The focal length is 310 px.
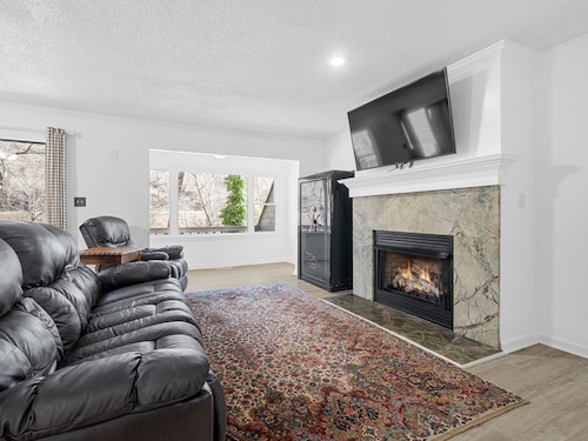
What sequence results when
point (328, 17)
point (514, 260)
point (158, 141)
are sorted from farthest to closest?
1. point (158, 141)
2. point (514, 260)
3. point (328, 17)

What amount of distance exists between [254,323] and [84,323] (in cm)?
155

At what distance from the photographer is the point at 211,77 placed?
2953 mm

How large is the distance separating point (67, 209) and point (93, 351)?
319 centimetres

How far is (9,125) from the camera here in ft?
11.6

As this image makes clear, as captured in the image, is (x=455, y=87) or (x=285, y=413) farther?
(x=455, y=87)

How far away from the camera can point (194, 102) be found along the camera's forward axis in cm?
362

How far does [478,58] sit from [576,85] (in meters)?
0.72

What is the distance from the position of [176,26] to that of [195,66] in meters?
0.61

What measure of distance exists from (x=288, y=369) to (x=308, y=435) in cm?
61

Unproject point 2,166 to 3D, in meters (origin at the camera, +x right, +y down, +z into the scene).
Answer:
(-3.57, -0.66, 3.69)

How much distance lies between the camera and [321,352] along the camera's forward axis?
2396mm

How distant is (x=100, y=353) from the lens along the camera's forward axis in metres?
1.33

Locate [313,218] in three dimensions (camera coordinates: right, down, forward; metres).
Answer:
(0.28, -0.04, 4.66)

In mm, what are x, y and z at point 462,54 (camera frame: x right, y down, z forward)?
(1394, -1379, 2645)

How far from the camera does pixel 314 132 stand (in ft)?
16.4

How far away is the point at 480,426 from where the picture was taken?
5.37 feet

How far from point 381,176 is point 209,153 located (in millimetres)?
2570

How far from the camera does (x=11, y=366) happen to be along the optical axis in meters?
0.94

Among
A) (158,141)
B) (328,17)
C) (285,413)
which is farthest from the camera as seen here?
(158,141)

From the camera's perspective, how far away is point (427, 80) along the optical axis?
2.77 meters

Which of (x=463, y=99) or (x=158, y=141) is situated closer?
(x=463, y=99)
